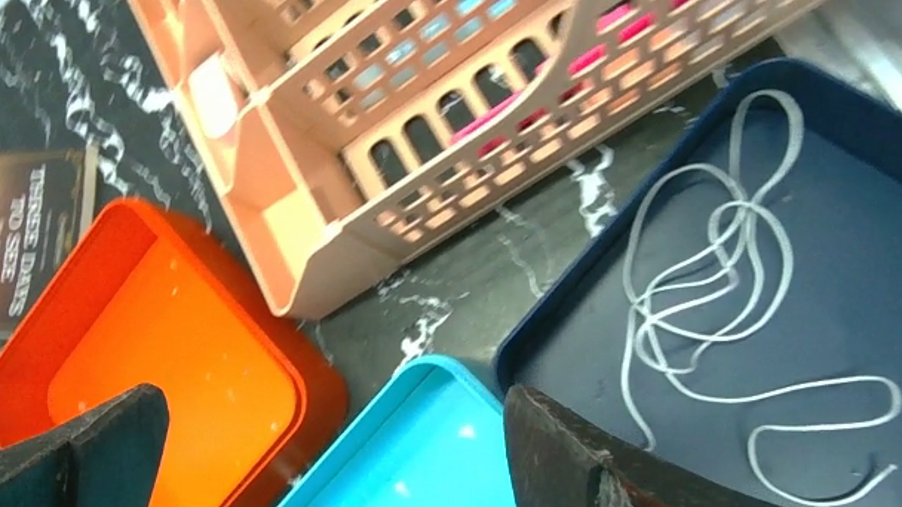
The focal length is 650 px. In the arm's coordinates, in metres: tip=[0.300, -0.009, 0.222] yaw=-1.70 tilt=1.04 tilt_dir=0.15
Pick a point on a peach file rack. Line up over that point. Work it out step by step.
Peach file rack: at (417, 79)
Going straight down, the gripper lands at: (511, 394)
Offset right in the picture ≈ -0.043 m
Offset up in the picture ≈ 0.173 m
Picture right, in the arm's axes = (cos(yaw), sin(yaw)) = (cos(-1.70), sin(-1.70)) = (-0.129, -0.992)
Picture up, in the arm's axes = (-sin(yaw), cos(yaw)) = (0.992, -0.129)
Move = offset right * picture right + offset up * picture up = -0.043 * (-0.129, -0.992) + 0.173 * (0.992, -0.129) = (0.177, 0.020) m
New position = tip + move = (0.300, -0.009) + (0.177, 0.020) = (0.477, 0.011) m
Distance to move = sqrt(0.177^2 + 0.020^2) = 0.178 m
Lined up already (within 0.02 m)? 0.178 >= 0.02, so no
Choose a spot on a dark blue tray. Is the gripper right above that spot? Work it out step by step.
Dark blue tray: at (880, 203)
Going straight down, the gripper lands at: (511, 394)
Offset right in the picture ≈ 0.165 m
Offset up in the picture ≈ 0.082 m
Picture right, in the arm's axes = (cos(yaw), sin(yaw)) = (cos(-1.70), sin(-1.70)) = (-0.129, -0.992)
Picture up, in the arm's axes = (-sin(yaw), cos(yaw)) = (0.992, -0.129)
Move = offset right * picture right + offset up * picture up = 0.165 * (-0.129, -0.992) + 0.082 * (0.992, -0.129) = (0.060, -0.174) m
New position = tip + move = (0.300, -0.009) + (0.060, -0.174) = (0.360, -0.183) m
Distance to move = sqrt(0.060^2 + (-0.174)^2) = 0.184 m
Lined up (within 0.02 m)? 0.184 >= 0.02, so no
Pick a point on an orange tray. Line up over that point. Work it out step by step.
Orange tray: at (152, 315)
Going straight down, the gripper lands at: (511, 394)
Offset right in the picture ≈ -0.240 m
Offset up in the picture ≈ 0.055 m
Picture right, in the arm's axes = (cos(yaw), sin(yaw)) = (cos(-1.70), sin(-1.70)) = (-0.129, -0.992)
Picture up, in the arm's axes = (-sin(yaw), cos(yaw)) = (0.992, -0.129)
Move = offset right * picture right + offset up * picture up = -0.240 * (-0.129, -0.992) + 0.055 * (0.992, -0.129) = (0.086, 0.231) m
New position = tip + move = (0.300, -0.009) + (0.086, 0.231) = (0.386, 0.222) m
Distance to move = sqrt(0.086^2 + 0.231^2) = 0.246 m
Lined up already (within 0.02 m)? 0.246 >= 0.02, so no
